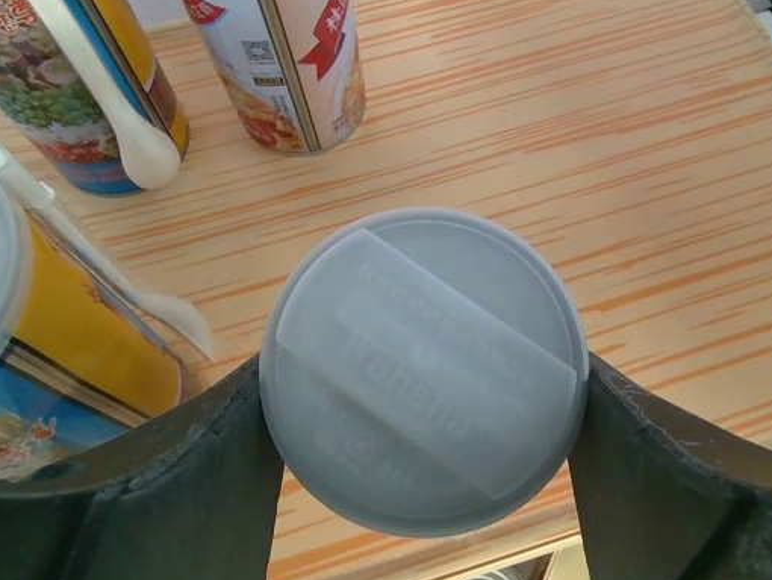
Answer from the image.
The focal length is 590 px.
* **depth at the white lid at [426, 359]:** 4.5in
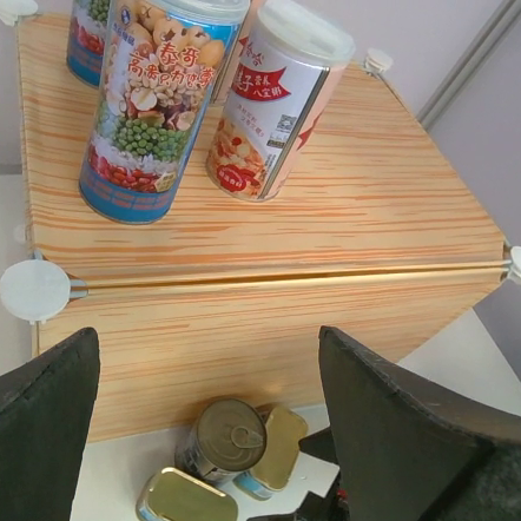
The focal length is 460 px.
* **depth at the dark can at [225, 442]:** 17.9in
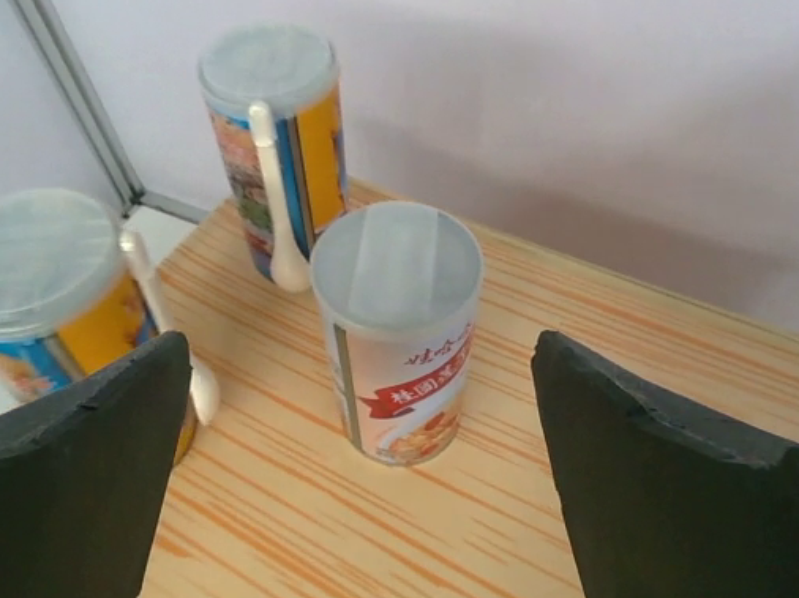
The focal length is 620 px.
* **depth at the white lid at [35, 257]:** 8.4in
